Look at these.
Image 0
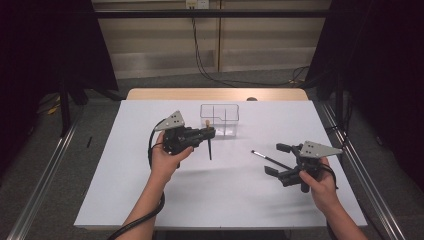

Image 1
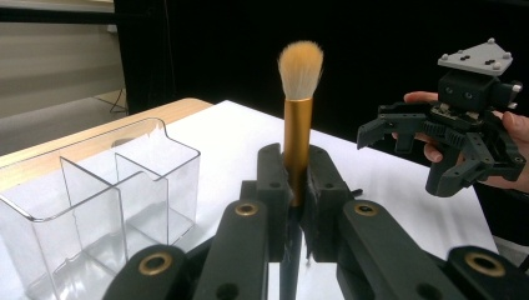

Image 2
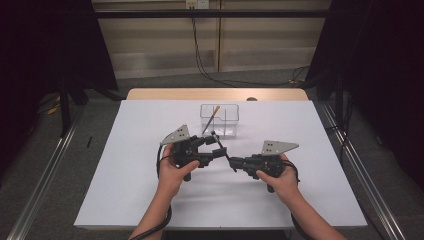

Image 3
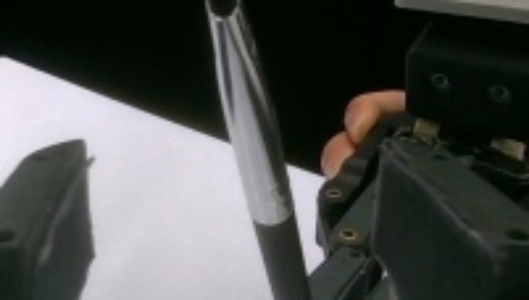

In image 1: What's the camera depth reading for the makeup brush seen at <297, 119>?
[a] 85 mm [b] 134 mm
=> [a]
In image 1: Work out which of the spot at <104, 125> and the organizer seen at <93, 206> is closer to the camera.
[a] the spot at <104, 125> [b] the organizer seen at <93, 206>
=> [b]
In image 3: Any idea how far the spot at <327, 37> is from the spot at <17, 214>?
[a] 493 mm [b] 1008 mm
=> [b]
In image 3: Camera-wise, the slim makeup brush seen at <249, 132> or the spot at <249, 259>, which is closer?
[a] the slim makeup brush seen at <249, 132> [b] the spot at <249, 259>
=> [a]
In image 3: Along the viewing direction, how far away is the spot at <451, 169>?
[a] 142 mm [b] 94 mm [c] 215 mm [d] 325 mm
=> [b]
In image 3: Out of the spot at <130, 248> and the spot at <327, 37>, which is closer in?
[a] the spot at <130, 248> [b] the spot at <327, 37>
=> [a]
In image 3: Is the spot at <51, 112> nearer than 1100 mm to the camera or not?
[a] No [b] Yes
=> [b]
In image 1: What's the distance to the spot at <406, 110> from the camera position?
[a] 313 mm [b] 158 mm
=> [a]
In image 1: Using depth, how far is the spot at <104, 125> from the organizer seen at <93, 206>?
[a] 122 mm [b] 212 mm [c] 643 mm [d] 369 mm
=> [d]
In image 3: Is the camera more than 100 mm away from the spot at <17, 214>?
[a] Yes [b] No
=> [b]
